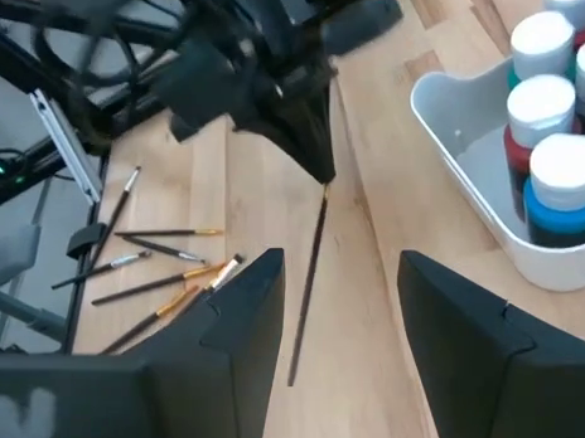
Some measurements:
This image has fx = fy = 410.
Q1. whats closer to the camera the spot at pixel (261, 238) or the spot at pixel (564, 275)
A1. spot at pixel (564, 275)

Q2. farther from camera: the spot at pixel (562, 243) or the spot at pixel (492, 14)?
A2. spot at pixel (492, 14)

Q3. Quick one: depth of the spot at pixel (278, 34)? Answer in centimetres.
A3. 23.3

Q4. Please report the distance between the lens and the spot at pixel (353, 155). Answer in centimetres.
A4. 35.6

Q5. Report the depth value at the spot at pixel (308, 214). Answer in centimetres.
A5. 35.1

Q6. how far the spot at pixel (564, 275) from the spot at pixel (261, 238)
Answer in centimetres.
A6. 23.4

